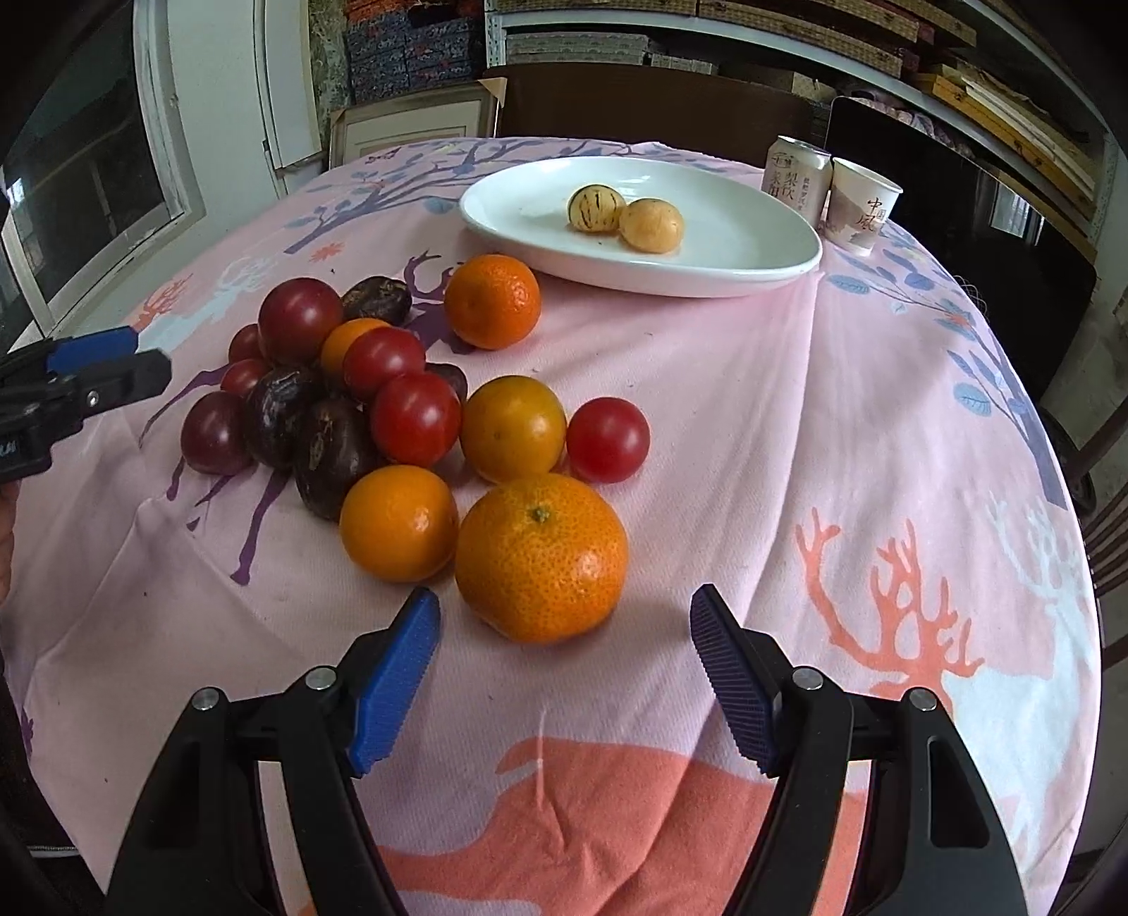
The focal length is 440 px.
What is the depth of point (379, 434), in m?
0.127
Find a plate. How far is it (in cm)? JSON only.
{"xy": [742, 239], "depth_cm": 27.8}
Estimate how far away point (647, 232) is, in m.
0.233
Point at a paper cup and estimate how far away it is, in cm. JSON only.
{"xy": [863, 199], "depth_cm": 25.3}
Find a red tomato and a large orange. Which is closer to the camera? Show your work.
Red tomato: pixel (608, 430), depth ≈ 14.1 cm
Large orange: pixel (542, 545), depth ≈ 10.0 cm
Comparison: 10.0 < 14.1
Closer to the camera: large orange
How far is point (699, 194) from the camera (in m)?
0.314
